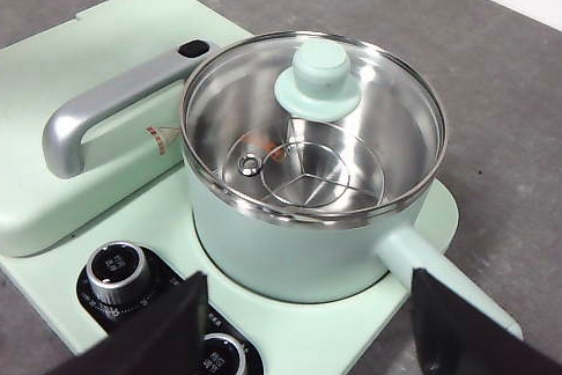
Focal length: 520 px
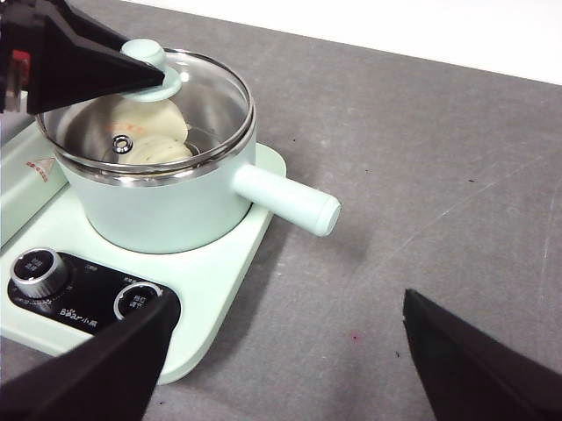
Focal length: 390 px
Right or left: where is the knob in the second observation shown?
Left.
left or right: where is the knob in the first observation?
Left.
